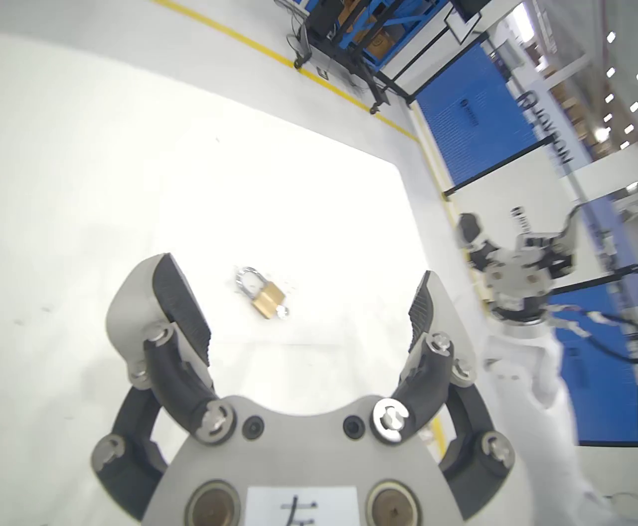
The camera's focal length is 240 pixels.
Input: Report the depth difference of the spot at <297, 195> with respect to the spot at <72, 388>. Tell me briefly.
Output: Relative to the camera, the spot at <297, 195> is deeper than the spot at <72, 388> by 0.238m.
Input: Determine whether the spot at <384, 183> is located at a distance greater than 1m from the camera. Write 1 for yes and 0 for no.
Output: 0
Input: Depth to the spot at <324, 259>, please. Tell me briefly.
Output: Along the camera's viewing axis, the spot at <324, 259> is 0.438m out.
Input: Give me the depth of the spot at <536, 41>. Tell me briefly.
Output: Along the camera's viewing axis, the spot at <536, 41> is 2.671m out.
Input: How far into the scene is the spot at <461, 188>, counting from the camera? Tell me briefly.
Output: Along the camera's viewing axis, the spot at <461, 188> is 2.922m out.
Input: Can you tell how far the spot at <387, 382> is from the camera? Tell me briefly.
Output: The spot at <387, 382> is at a depth of 0.457m.
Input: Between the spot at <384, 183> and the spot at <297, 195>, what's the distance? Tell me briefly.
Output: The actual distance between the spot at <384, 183> and the spot at <297, 195> is close to 0.333m.
